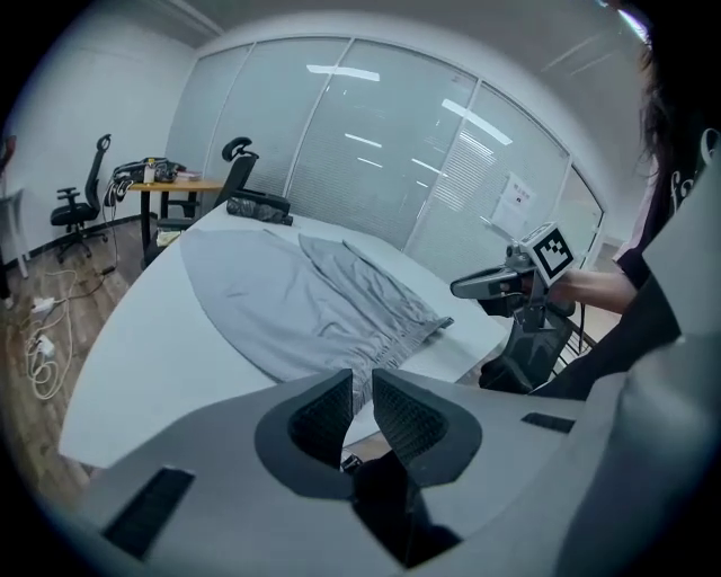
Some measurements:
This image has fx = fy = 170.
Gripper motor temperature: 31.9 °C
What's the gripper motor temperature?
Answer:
The gripper motor is at 31.9 °C.
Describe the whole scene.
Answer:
A grey garment with a gathered edge lies spread on a white table in an office-like room with frosted glass partitions. A person at the right holds a gripper device with a black-and-white marker on it. Black office chairs, a cluttered wooden-topped desk and white cables on the floor are in the background.
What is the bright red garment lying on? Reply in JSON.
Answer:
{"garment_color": "grey, not red", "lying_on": "white table"}
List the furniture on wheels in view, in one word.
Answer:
Chairs
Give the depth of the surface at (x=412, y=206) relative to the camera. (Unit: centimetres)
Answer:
Maybe 118.2 cm.
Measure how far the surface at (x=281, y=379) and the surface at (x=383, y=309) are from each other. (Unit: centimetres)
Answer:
About 23.0 cm apart.
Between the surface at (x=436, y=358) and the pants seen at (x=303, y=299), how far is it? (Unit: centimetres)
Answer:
Straight line: 24.9 cm.
